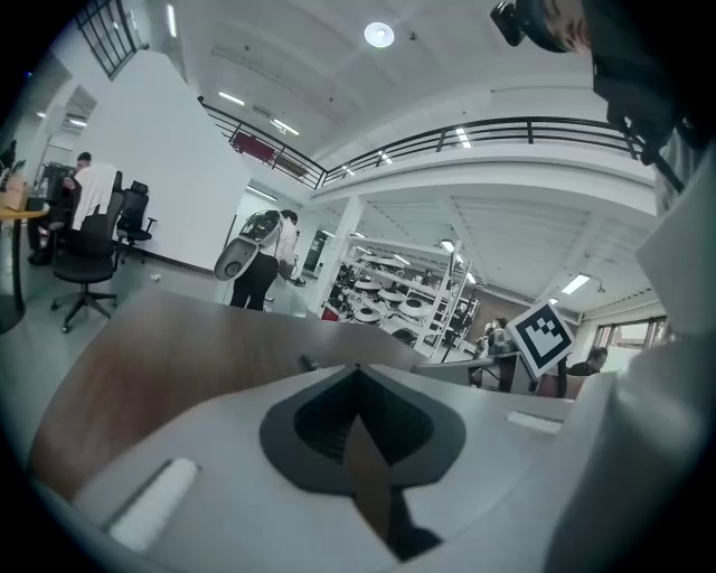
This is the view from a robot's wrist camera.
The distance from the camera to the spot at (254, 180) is 3.68 m.
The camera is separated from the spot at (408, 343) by 1.70 m.
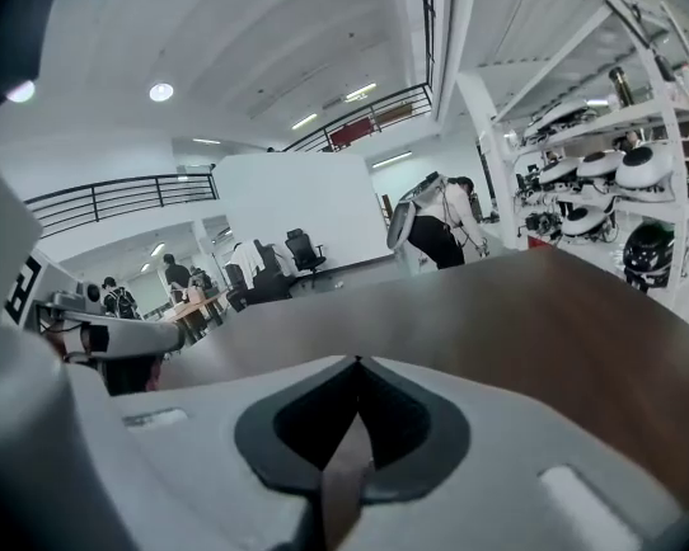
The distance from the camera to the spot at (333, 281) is 3.51 m.
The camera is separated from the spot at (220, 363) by 0.44 m.
